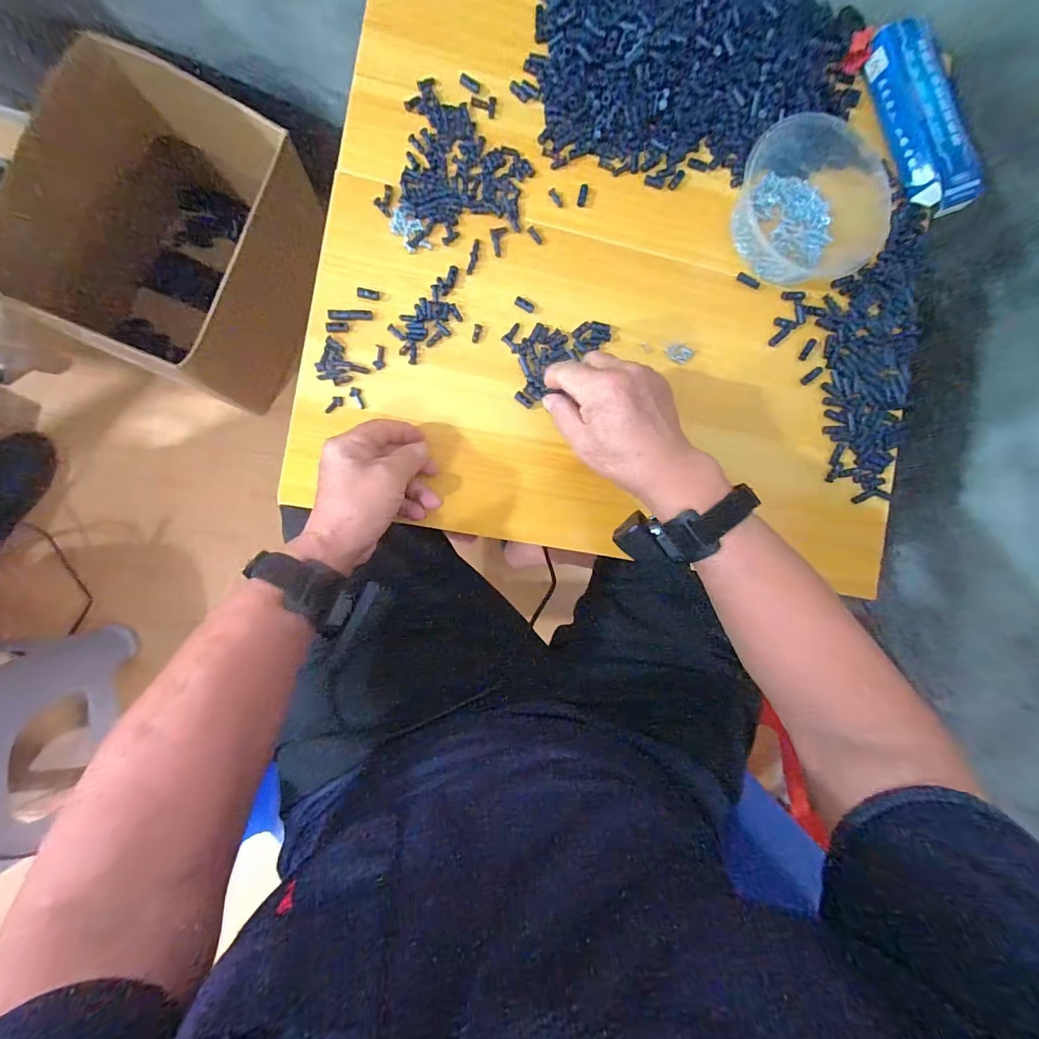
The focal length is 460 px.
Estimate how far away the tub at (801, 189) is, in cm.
43.0
